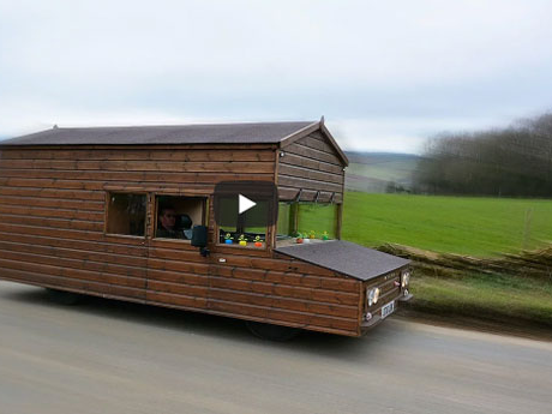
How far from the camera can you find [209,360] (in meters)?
6.57

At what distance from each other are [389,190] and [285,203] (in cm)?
1520

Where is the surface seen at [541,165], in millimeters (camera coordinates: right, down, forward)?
(9183, -1455, 18567)

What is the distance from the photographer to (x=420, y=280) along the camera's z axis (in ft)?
38.9

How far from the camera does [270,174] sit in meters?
7.31

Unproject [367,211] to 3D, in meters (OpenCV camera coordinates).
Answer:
(3.71, 0.19, 21.38)

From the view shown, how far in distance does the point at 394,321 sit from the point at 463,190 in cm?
1248

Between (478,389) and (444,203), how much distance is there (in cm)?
1527

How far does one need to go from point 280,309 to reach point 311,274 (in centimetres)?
68

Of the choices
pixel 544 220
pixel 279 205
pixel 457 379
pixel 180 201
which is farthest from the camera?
pixel 544 220

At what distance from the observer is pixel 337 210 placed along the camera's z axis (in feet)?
33.7

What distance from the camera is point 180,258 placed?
26.1 feet

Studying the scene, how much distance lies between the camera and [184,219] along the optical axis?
9270 mm

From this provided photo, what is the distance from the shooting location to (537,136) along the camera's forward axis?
60.1 ft

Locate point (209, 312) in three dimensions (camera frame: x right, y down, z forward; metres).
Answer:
(-0.99, 1.57, 7.70)

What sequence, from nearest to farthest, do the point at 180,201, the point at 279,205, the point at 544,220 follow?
1. the point at 279,205
2. the point at 180,201
3. the point at 544,220

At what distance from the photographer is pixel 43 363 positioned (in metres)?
6.05

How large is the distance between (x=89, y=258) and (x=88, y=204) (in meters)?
0.92

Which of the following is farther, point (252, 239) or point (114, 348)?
point (252, 239)

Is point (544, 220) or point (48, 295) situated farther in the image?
point (544, 220)

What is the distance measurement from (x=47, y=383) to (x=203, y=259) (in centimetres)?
292

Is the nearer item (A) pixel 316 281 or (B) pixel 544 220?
(A) pixel 316 281

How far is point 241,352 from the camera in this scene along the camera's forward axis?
7.02 m
